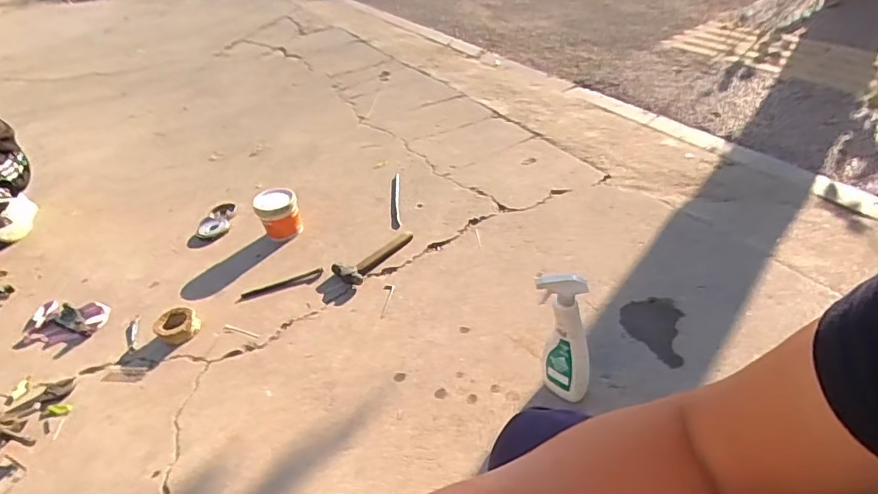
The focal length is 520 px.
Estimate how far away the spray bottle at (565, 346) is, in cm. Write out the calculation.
Edges: (562, 274), (564, 400)
Actual span ≈ 23.4 cm
Apparent span = √((564 - 562)² + (400 - 274)²) = 126 px
Depth = focal length × actual span / apparent span = 520 × 23.4 / 126 = 96.6 cm
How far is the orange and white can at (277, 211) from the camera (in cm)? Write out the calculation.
Edges: (271, 188), (283, 241)
Actual span ≈ 16.3 cm
Apparent span = √((283 - 271)² + (241 - 188)²) = 54 px
Depth = focal length × actual span / apparent span = 520 × 16.3 / 54 = 157.0 cm
